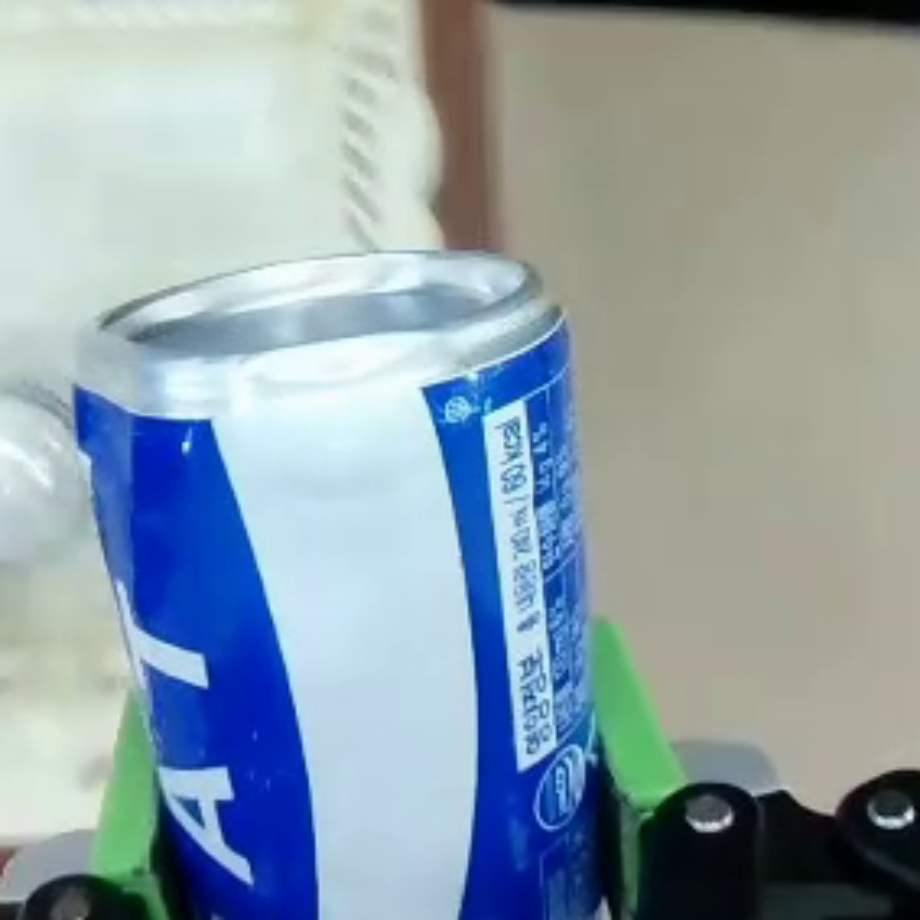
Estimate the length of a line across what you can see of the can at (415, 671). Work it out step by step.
True size ≈ 4.4 cm
Edges: (140, 694), (588, 658)
Size in pixels = √((588 - 140)² + (694 - 658)²) = 449 px
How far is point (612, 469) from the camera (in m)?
0.467
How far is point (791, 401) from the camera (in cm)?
47.7
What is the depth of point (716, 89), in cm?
47.5
